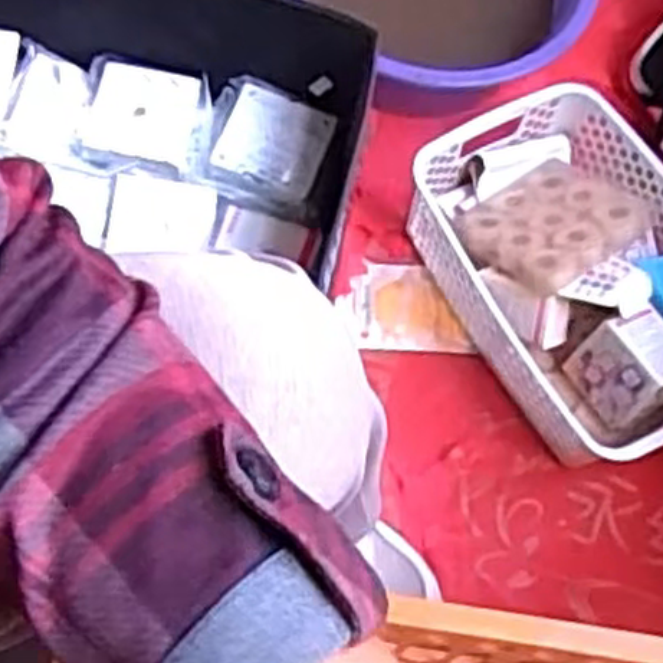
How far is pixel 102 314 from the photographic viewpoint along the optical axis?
307 mm

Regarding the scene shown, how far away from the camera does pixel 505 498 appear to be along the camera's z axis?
0.858m

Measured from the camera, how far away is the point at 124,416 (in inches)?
11.53

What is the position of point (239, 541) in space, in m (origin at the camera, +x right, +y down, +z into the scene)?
(-0.025, 0.057, 0.281)

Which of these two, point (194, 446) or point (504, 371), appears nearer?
point (194, 446)

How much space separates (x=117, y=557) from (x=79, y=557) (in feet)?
0.040

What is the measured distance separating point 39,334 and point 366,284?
2.058 ft

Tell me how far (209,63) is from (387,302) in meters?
0.257

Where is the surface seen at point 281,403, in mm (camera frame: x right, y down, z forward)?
(-18, 25, 364)

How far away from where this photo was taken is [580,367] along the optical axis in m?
0.850

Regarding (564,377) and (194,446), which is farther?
(564,377)

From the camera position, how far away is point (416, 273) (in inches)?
36.64

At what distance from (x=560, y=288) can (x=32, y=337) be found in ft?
1.971

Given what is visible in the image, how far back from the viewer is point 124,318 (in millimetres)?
312

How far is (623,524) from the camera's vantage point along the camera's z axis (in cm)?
85.8

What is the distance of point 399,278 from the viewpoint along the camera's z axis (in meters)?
0.922

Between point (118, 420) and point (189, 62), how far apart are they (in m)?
0.655

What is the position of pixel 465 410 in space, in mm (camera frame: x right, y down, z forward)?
(111, 67, 886)

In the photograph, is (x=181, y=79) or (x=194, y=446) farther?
(x=181, y=79)

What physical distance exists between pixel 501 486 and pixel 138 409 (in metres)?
0.607

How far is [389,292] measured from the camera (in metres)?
0.911
